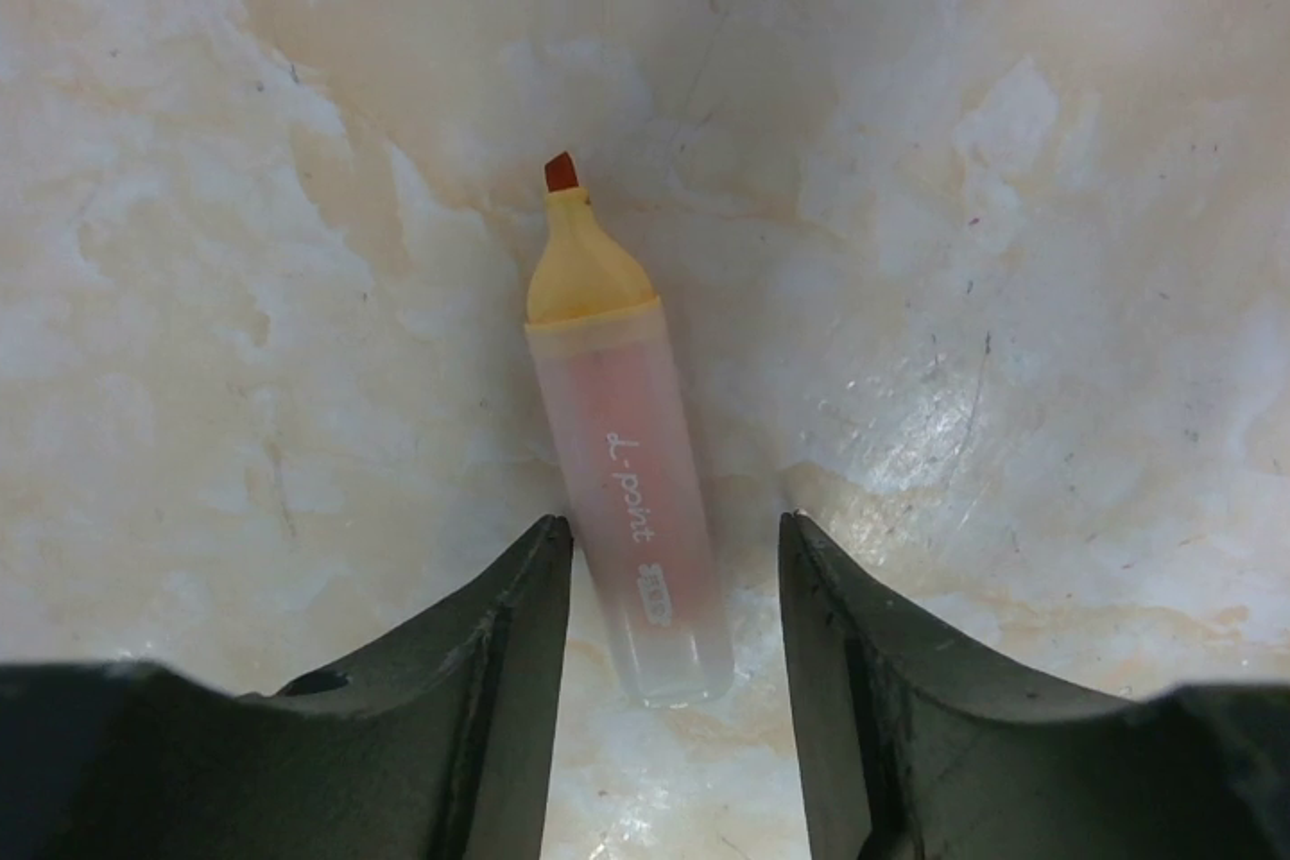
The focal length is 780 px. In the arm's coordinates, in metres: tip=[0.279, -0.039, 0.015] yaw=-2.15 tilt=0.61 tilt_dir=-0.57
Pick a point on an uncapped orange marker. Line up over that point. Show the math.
Uncapped orange marker: at (627, 475)
Where the gripper would land: (673, 530)
Offset right in the picture ≈ -0.008 m
Offset up in the picture ≈ 0.015 m
Picture right, in the arm's axes = (cos(yaw), sin(yaw)) = (cos(-2.15), sin(-2.15)) = (-0.547, -0.837)
Picture up, in the arm's axes = (-sin(yaw), cos(yaw)) = (0.837, -0.547)
Move = offset right * picture right + offset up * picture up = -0.008 * (-0.547, -0.837) + 0.015 * (0.837, -0.547) = (0.017, -0.002) m
Target = tip + move = (0.279, -0.039) + (0.017, -0.002) = (0.296, -0.041) m
Distance to move = sqrt(0.017^2 + (-0.002)^2) = 0.017 m
Lined up to begin with (within 0.02 m)? 0.017 < 0.02, so yes
